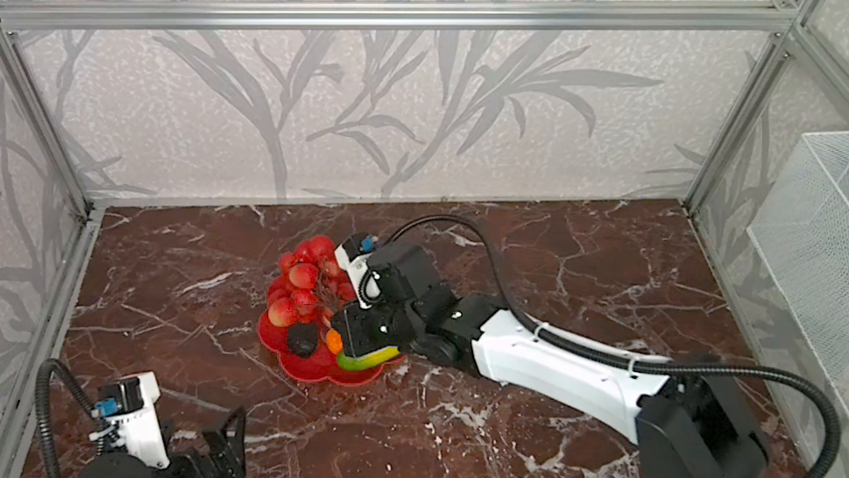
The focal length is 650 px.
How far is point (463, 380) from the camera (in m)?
0.998
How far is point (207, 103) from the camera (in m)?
1.109
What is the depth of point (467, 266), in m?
1.152
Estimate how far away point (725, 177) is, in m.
1.191
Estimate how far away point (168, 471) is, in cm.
61.5
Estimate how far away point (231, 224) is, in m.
1.209
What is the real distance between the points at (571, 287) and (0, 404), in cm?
95.6
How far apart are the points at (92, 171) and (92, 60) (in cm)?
25.0
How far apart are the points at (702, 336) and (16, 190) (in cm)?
115.4
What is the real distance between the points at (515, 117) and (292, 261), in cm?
49.8
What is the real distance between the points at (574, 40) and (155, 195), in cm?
81.1
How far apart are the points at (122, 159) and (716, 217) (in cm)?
113.1
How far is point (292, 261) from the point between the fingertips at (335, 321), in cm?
11.6
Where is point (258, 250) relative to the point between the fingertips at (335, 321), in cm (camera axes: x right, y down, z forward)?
-15.1, -10.2, 28.3
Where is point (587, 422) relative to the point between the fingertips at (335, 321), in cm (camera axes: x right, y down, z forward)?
37.0, 15.5, 6.1
